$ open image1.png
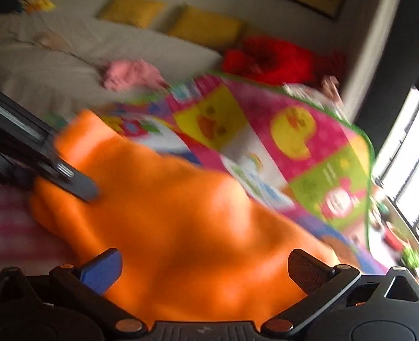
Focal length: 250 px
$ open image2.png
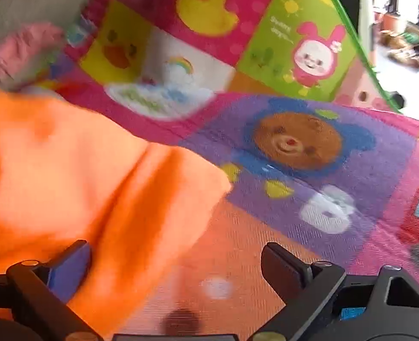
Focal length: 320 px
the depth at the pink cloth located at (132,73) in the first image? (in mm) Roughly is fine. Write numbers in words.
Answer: Nine hundred seventy-six millimetres
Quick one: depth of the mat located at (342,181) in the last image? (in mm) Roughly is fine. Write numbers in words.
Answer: Two hundred thirty-nine millimetres
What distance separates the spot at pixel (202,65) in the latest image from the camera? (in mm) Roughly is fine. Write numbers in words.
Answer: Five hundred sixty-five millimetres
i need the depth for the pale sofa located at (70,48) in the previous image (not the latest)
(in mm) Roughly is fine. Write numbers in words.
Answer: One thousand three hundred twenty-five millimetres
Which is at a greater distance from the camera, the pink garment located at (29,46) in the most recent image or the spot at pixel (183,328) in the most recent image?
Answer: The pink garment located at (29,46) in the most recent image
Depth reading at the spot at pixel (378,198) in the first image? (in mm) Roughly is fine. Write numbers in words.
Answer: Two thousand six hundred twenty-eight millimetres
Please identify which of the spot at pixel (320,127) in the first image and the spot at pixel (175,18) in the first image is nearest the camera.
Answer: The spot at pixel (320,127) in the first image
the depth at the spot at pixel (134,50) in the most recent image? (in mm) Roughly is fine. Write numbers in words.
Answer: Six hundred thirty-two millimetres
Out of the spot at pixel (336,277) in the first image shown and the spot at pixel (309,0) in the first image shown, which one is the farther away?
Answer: The spot at pixel (309,0) in the first image shown
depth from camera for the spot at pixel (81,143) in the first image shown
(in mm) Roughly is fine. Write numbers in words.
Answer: Two hundred twenty-five millimetres
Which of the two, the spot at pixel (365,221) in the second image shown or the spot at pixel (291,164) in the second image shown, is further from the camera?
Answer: The spot at pixel (291,164) in the second image shown
